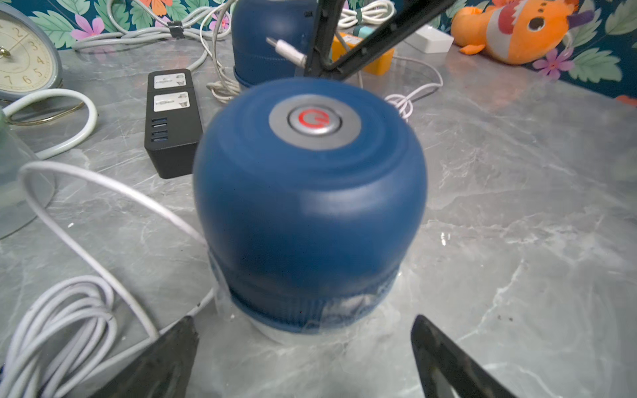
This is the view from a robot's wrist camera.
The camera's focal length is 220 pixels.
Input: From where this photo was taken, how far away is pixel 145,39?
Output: 419 mm
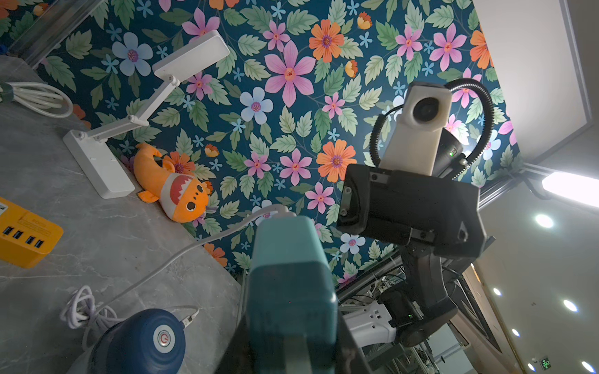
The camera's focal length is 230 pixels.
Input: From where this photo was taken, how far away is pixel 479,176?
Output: 815 mm
